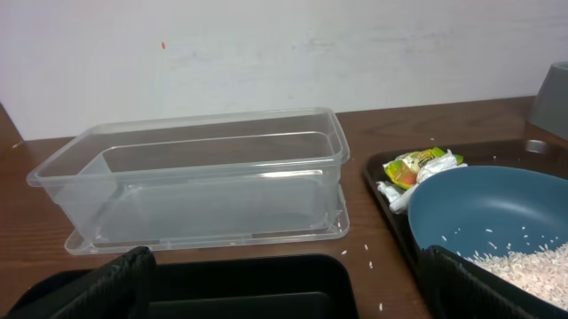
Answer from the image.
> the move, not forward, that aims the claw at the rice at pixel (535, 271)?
0.223 m right / 0.129 m down
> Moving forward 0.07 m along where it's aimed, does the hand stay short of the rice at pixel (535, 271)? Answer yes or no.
yes
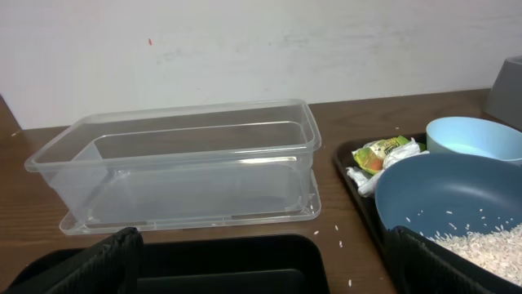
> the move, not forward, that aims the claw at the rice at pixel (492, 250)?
0.223 m right / 0.129 m down
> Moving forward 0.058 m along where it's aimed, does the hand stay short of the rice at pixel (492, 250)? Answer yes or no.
yes
